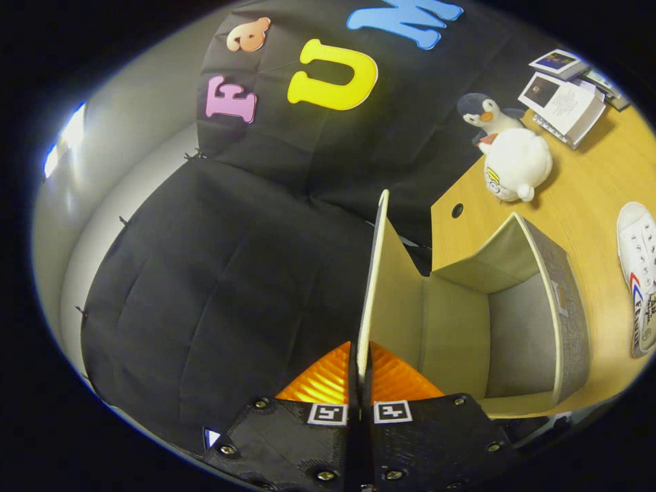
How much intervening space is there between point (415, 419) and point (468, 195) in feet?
2.40

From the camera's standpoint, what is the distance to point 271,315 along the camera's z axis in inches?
29.90

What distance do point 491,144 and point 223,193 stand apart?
1.05m

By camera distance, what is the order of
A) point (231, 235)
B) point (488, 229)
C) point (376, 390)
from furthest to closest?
point (231, 235) > point (488, 229) > point (376, 390)

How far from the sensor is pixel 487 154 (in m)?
0.38

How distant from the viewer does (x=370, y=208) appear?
1.04m

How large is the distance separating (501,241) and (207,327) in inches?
34.01

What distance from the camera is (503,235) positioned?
0.21 metres

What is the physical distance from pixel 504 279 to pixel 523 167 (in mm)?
256

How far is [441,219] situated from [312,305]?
606mm

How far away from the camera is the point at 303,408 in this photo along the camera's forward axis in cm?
6.2

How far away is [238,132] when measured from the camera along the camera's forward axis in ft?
2.90

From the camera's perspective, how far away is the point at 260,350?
2.240ft

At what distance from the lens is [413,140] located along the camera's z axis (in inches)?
26.61

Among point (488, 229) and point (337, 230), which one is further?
point (337, 230)

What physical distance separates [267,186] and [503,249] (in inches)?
40.28

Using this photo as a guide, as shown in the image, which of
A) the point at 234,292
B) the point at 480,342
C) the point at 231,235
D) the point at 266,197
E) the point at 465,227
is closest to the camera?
the point at 480,342

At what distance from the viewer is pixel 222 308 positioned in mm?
722

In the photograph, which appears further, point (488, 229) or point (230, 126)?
point (230, 126)

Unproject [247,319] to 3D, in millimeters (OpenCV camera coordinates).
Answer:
(-297, 294, 728)

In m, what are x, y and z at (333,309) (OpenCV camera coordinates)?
(0.015, 0.282, 0.834)

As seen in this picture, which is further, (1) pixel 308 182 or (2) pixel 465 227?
(1) pixel 308 182

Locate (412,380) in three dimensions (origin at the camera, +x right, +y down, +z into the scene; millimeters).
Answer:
(38, 75, 84)
